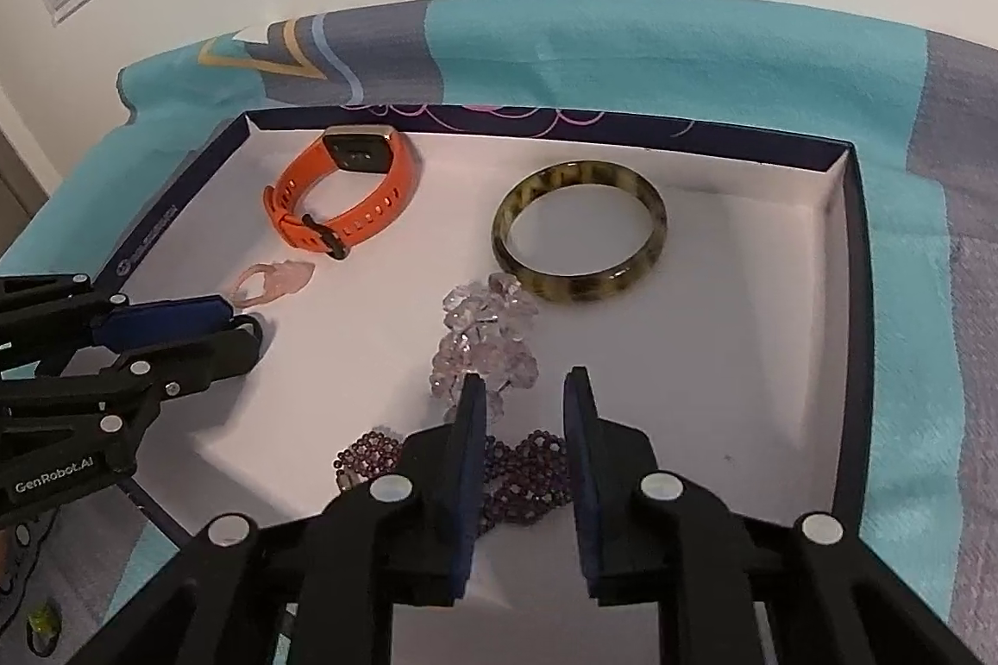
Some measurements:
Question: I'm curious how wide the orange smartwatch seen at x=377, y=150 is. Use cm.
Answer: 6.6 cm

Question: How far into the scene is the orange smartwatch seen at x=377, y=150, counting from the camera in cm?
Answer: 22.5 cm

